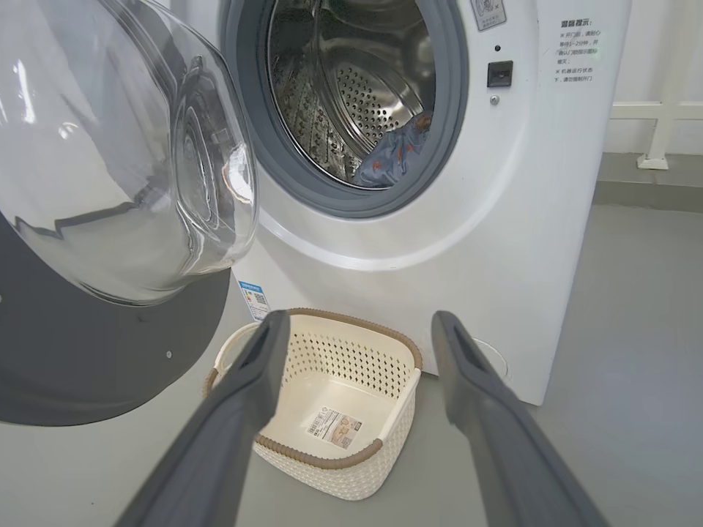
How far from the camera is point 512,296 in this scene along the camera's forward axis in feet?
1.360

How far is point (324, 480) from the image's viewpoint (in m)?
0.394

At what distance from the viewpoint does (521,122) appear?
328mm

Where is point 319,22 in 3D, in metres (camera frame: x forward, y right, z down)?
(0.635, -0.057, -0.430)

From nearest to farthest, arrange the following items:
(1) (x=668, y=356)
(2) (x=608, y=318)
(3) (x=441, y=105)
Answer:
(3) (x=441, y=105) → (1) (x=668, y=356) → (2) (x=608, y=318)

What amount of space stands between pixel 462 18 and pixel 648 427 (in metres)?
0.542

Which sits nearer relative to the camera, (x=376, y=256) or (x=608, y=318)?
(x=376, y=256)

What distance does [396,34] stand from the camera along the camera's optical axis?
641mm

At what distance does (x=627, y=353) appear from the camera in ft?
1.864

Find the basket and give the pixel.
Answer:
[320,454]

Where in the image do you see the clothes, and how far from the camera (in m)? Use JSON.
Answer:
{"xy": [393, 157], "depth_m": 0.569}

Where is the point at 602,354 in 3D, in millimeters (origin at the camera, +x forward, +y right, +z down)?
(572, 400, 146)

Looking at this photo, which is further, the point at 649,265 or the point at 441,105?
the point at 649,265

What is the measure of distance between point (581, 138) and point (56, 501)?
80.9 centimetres

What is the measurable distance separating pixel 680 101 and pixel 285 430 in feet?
3.589

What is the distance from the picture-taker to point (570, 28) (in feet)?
0.864

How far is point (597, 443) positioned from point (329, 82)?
72.6 cm

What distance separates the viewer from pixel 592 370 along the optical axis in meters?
0.551

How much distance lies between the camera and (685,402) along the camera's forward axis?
483 millimetres
